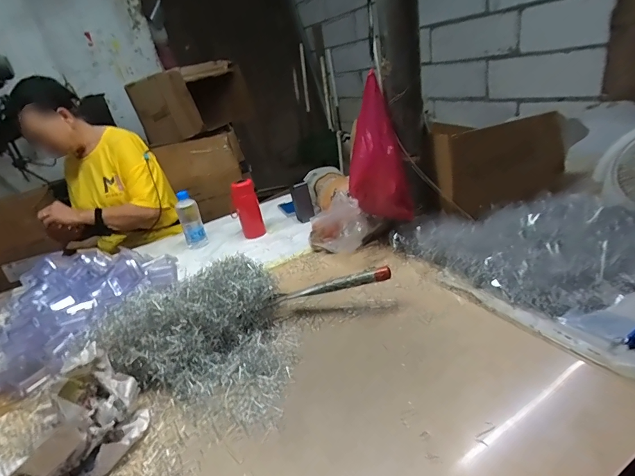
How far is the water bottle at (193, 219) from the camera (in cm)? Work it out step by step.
Opposite edges: (181, 190), (199, 247)
True size ≈ 18.5 cm
Size in the image = √((199 - 181)² + (247 - 190)²) = 60 px
Focal length ≈ 370 px
Distance = focal length · true size / size in the image = 370 · 18.5 / 60 = 114.1 cm
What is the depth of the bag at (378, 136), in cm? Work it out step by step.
Opposite edges: (370, 69), (404, 220)
True size ≈ 36.3 cm
Size in the image = √((404 - 370)² + (220 - 69)²) = 155 px
Distance = focal length · true size / size in the image = 370 · 36.3 / 155 = 86.7 cm
